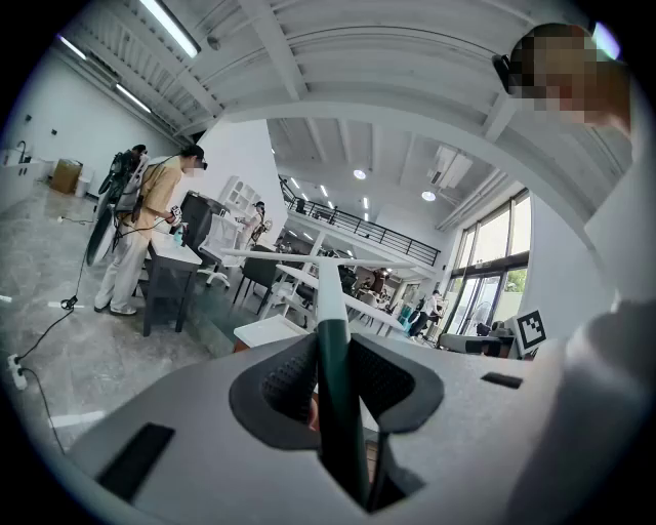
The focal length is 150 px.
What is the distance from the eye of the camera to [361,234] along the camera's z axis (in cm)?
682.4

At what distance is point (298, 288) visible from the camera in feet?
7.158

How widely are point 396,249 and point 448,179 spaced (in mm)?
3322

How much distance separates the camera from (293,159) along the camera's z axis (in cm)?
733.1

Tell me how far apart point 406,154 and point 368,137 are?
1561mm

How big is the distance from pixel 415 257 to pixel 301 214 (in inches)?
214.49

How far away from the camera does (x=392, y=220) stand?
653.2 cm

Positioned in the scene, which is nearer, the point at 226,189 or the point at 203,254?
the point at 203,254

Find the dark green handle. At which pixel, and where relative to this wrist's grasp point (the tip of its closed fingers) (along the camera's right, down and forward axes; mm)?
[339, 390], offset (-2, 23, -35)

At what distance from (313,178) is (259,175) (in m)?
4.077

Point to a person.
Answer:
[133, 231]

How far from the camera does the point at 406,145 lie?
4.382 m

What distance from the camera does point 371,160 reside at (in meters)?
5.799

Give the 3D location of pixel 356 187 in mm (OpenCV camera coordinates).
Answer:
(1207, -3348, 6744)

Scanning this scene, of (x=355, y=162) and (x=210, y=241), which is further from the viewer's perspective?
(x=355, y=162)

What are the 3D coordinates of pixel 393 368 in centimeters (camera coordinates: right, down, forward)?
(3.1, 5.4, 6.4)

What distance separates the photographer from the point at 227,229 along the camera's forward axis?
167.5 centimetres

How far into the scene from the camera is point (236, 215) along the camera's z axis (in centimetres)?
343.6

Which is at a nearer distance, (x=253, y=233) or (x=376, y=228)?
(x=253, y=233)
